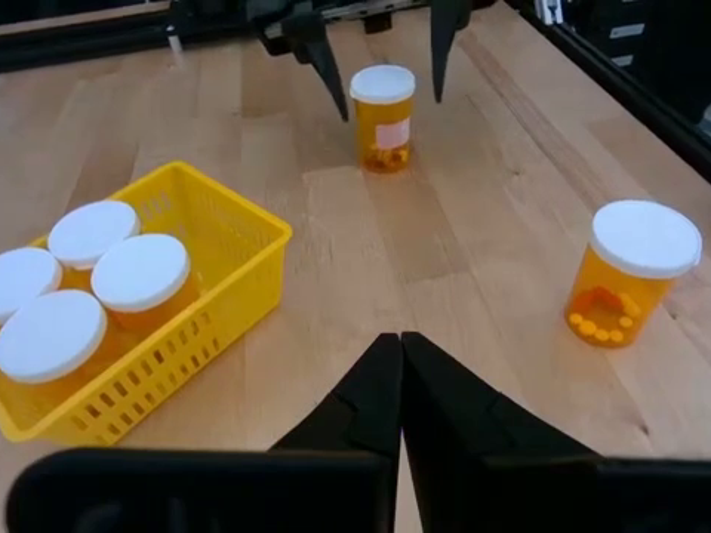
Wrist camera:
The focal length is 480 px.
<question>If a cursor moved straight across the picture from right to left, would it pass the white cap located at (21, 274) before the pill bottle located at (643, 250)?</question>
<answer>no</answer>
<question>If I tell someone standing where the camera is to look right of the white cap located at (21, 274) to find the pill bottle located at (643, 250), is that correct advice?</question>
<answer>yes</answer>
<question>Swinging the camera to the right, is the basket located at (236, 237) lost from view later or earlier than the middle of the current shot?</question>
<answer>earlier</answer>
